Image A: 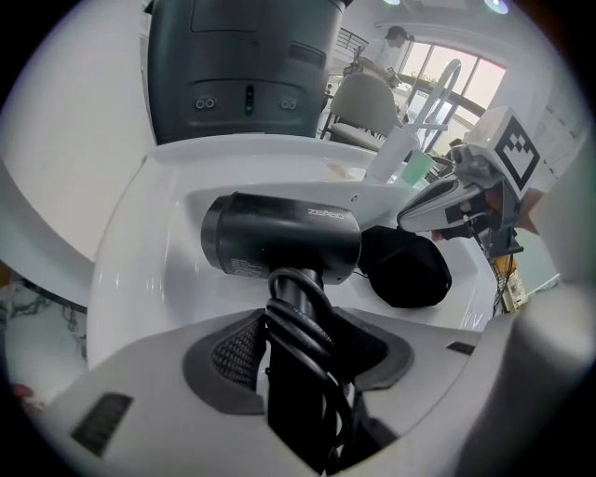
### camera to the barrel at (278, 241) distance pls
The camera sees the barrel at (278, 241) at a depth of 4 in.

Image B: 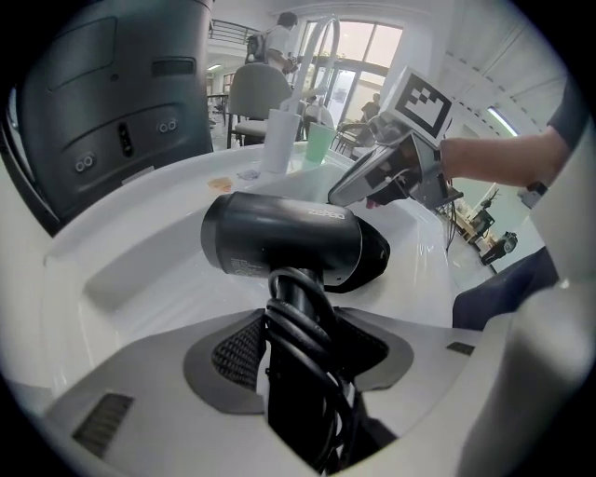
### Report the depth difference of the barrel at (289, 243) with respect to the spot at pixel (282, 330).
Depth-wise, the barrel at (289, 243) exceeds the spot at pixel (282, 330) by 1 in.

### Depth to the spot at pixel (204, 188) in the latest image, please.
The camera's distance to the spot at pixel (204, 188) in the latest image comes out to 7 in.

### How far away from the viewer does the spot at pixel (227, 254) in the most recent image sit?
Relative to the camera, the spot at pixel (227, 254) in the most recent image sits at a depth of 4 in.

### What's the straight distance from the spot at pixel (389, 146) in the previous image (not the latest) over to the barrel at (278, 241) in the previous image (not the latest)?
Taking depth into account, the spot at pixel (389, 146) in the previous image (not the latest) and the barrel at (278, 241) in the previous image (not the latest) are 12 in apart.

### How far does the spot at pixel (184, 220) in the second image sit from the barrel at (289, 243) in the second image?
The estimated distance from the spot at pixel (184, 220) in the second image to the barrel at (289, 243) in the second image is 6 in.

